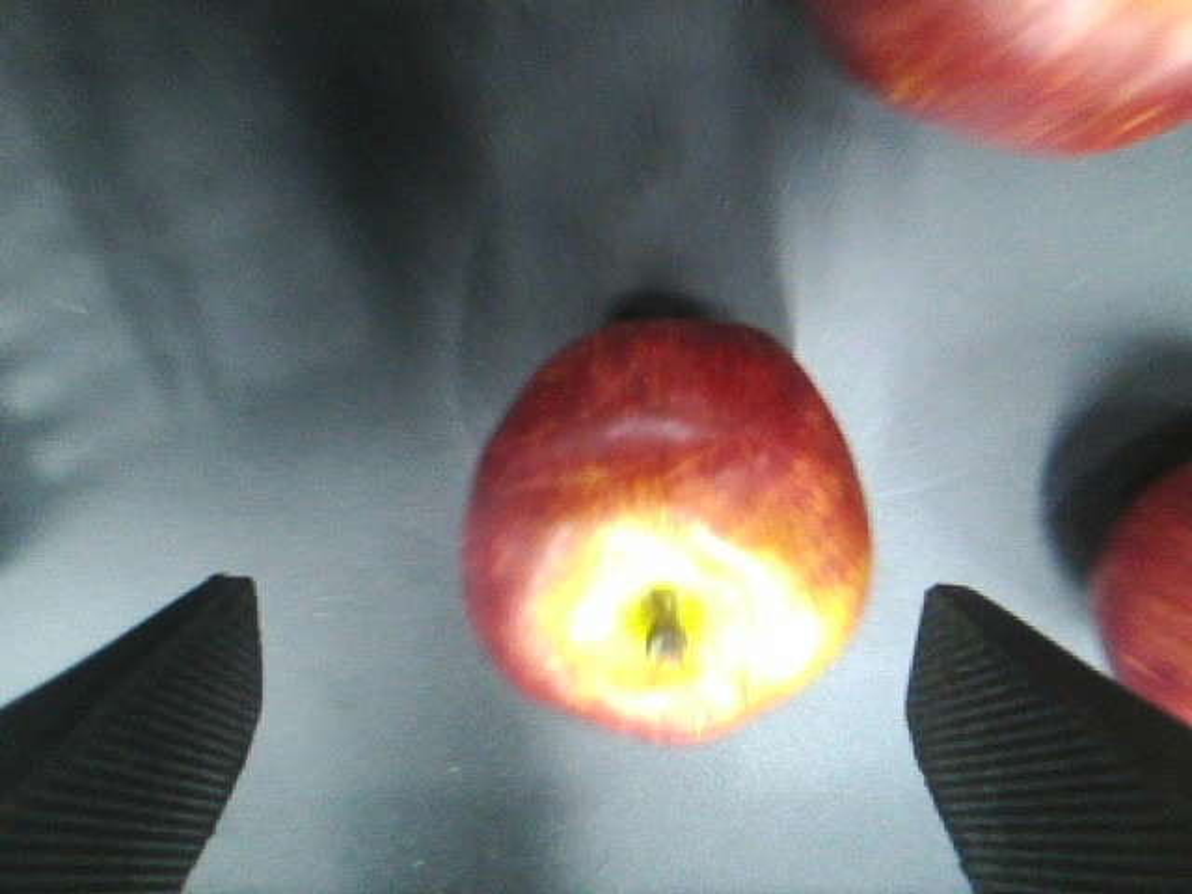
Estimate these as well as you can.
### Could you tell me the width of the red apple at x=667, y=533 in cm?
6.9 centimetres

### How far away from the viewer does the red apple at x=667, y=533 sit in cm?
14.5 centimetres

